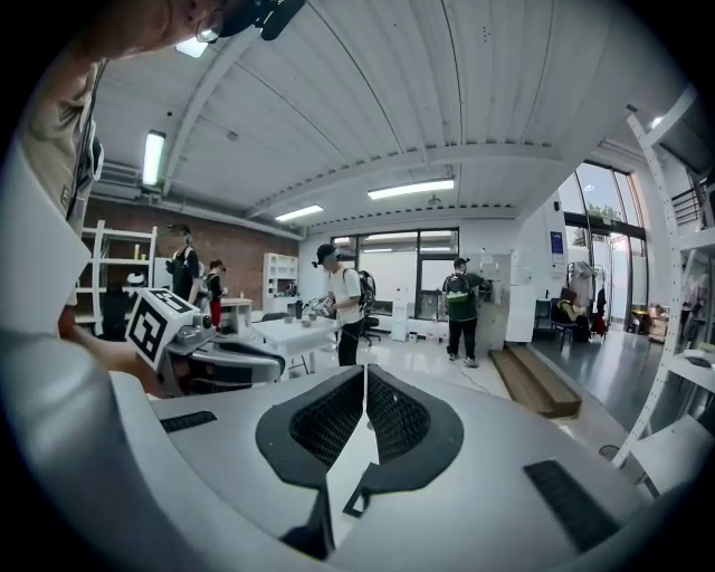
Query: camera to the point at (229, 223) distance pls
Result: 3.54 m
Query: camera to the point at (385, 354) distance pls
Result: 2.91 m
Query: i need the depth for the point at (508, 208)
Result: 2.77 m
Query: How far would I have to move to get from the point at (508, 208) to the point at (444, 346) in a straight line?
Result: 3.27 m
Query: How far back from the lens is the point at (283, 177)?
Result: 2.51 m
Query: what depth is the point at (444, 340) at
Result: 3.41 m
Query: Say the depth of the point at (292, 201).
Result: 3.49 m
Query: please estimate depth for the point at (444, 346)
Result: 3.17 m
